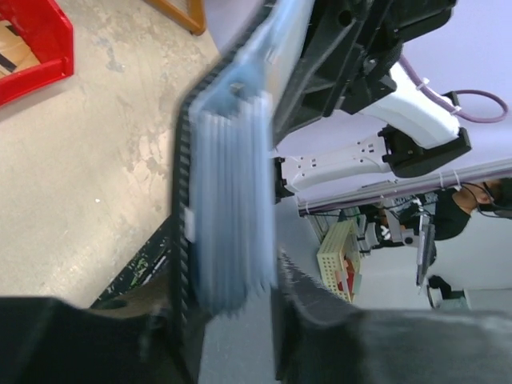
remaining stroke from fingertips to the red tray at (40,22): 12.3 in
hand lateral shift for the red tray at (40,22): Left by 9.7 in
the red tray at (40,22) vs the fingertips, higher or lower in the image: Higher
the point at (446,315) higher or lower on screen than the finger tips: Lower
